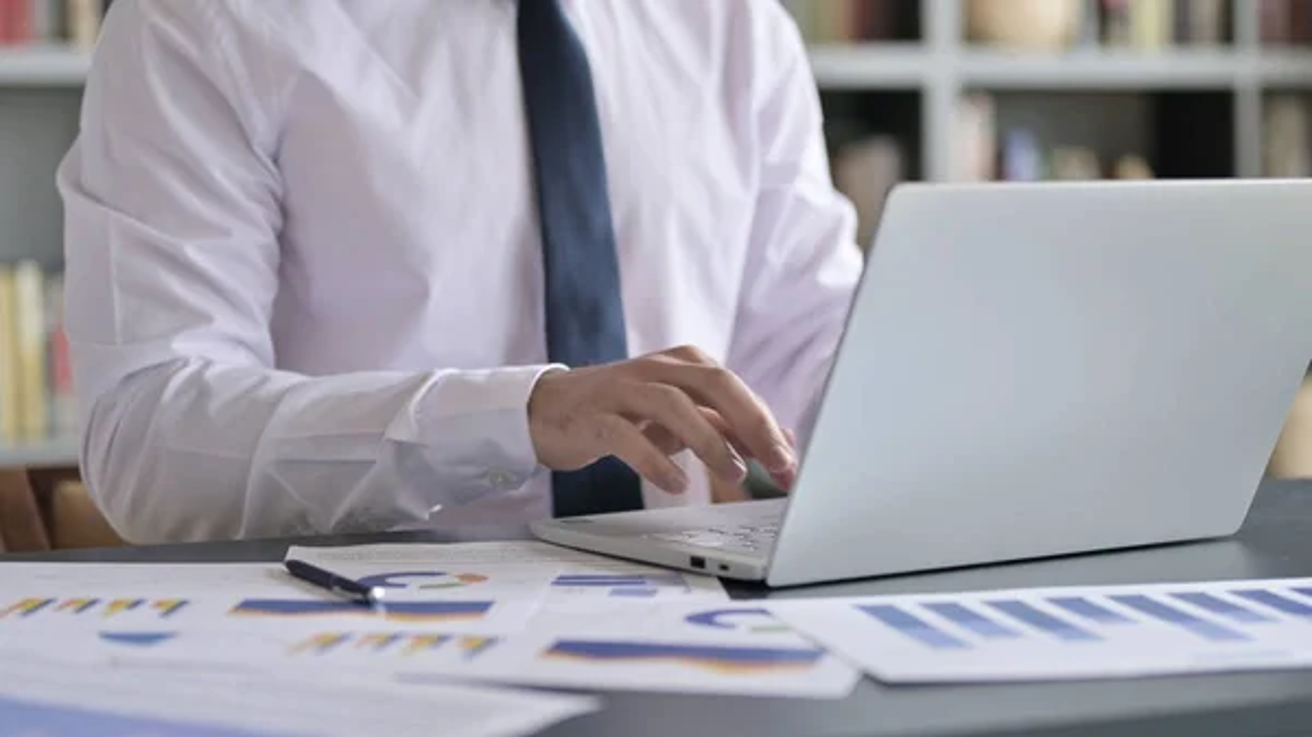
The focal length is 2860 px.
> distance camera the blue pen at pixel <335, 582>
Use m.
It's roughly 1.832 metres from the lens.
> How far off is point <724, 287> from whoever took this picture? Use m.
Estimated at 2.746 metres.
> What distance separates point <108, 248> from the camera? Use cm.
It's roughly 241.9 centimetres from the lens.
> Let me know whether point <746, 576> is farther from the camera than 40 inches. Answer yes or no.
Yes.
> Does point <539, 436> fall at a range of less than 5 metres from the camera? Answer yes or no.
Yes.
